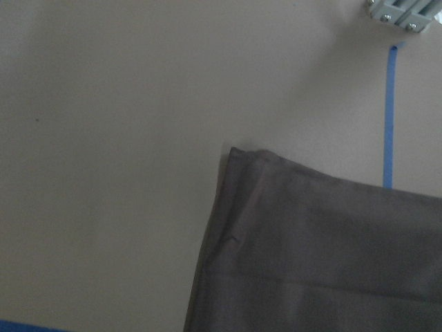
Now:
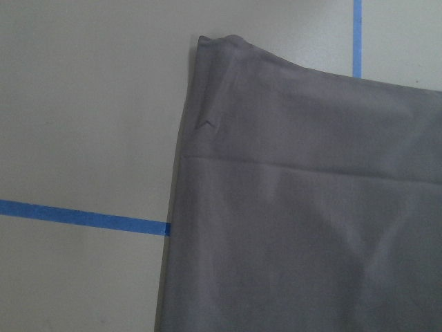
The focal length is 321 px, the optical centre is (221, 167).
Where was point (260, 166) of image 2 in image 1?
[283, 284]
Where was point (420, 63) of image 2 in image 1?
out of view
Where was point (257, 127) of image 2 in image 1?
[282, 242]
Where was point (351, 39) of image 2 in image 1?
[383, 147]
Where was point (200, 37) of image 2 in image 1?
[232, 148]
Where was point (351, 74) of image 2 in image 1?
[381, 184]
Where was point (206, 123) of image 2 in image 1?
[231, 238]
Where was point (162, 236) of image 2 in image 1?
out of view
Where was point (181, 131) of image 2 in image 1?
[207, 244]
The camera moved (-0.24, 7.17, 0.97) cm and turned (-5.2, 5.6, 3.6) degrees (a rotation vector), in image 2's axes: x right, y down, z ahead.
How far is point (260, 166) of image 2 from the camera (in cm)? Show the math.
Match in image 1: (283, 284)
Lens distortion: small
Without the rotation = (283, 284) rotated by (5.2, -5.6, -3.6) degrees = (256, 248)
Disparity in y = 248 - 166 = 82 px
Pixels from centre = 248 - 167 = 81 px
Depth = (focal length * move down - pixels from centre * move ahead) / disparity = (321 * 7.17 - 81 * 0.97) / 82 = (2301.57 - 78.57) / 82 = 2223 / 82 = 27.1 cm
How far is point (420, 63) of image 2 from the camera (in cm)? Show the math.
Match in image 1: out of view, so can't triangulate
Depth: about 34.6 cm
